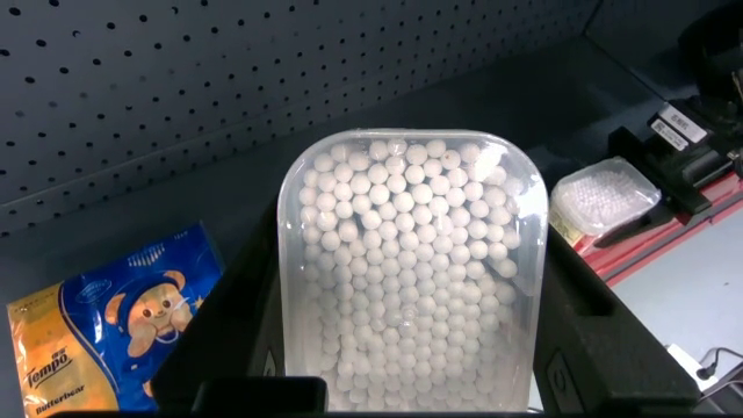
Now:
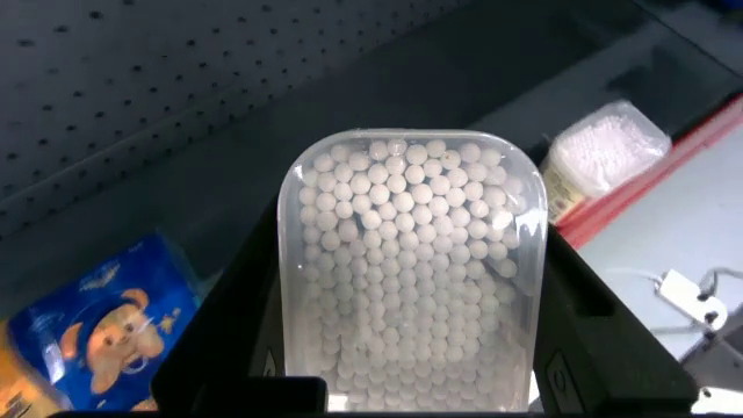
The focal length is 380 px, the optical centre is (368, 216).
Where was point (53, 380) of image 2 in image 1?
[96, 339]
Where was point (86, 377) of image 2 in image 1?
[125, 341]
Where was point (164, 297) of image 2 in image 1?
[200, 281]
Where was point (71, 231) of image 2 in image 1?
[119, 218]
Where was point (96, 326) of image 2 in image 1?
[138, 299]
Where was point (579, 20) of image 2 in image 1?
[589, 87]
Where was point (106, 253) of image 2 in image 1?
[147, 241]
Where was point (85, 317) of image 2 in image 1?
[129, 289]
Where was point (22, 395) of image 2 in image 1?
[66, 350]
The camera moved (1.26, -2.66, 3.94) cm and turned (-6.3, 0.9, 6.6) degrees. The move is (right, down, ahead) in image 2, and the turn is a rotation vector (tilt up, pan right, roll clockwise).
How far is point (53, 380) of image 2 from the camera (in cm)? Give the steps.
In image 1: (96, 339)
Lens distortion: small
With the camera's turn undone = (96, 339) rotated by (6.3, -0.9, -6.6) degrees = (109, 325)
Shift in x = 109 - 53 = 56 px
Pixels from centre = 109 - 368 = -259 px
Depth = (focal length · move right - pixels from centre · move ahead) / shift = (380 · 1.26 - (-259) · 3.94) / 56 = (478.8 - (-1020.46)) / 56 = 1499.26 / 56 = 26.8 cm
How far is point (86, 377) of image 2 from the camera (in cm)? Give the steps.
In image 1: (125, 341)
Lens distortion: small
With the camera's turn undone = (125, 341) rotated by (6.3, -0.9, -6.6) degrees = (138, 324)
Shift in y = 324 - 377 = -53 px
Pixels from centre = 324 - 216 = 108 px
Depth = (focal length · move down - pixels from centre · move ahead) / shift = (380 · (-2.66) - 108 · 3.94) / (-53) = (-1010.8 - 425.52) / (-53) = -1436.32 / (-53) = 27.1 cm
